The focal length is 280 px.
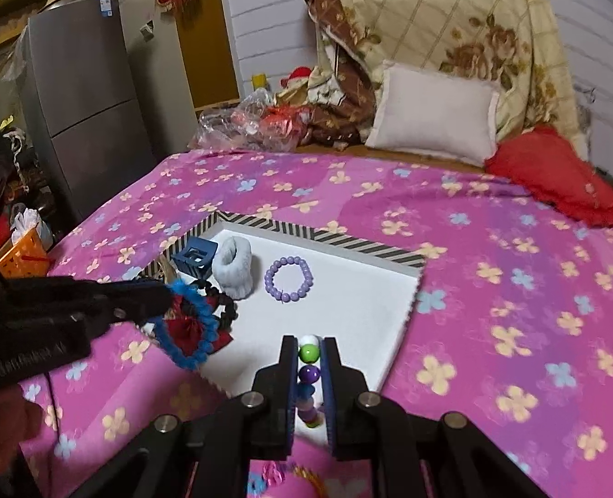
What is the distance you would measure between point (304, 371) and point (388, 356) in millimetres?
162

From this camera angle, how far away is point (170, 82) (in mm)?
1348

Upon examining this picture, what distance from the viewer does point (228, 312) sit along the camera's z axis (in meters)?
0.298

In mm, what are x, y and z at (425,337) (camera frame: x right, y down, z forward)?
(120, 87, 253)

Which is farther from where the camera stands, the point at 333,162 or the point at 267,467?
the point at 333,162

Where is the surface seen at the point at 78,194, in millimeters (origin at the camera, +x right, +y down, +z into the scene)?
(-1089, -294, 996)

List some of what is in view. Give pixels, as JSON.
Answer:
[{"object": "blue bracelet", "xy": [207, 326]}, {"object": "multicoloured bead bracelet", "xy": [309, 353]}]

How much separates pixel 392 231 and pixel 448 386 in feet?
0.813

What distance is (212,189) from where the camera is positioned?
623 millimetres

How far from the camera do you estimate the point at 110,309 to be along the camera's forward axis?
0.108 metres

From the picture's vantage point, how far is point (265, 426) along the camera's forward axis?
2.49 inches

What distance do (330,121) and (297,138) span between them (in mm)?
124

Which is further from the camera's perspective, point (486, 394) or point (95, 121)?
point (95, 121)

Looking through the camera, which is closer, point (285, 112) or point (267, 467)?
point (267, 467)

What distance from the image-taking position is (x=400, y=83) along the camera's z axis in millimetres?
799

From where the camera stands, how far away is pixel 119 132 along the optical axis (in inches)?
44.30

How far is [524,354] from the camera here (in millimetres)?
209

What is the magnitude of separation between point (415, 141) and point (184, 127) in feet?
4.577
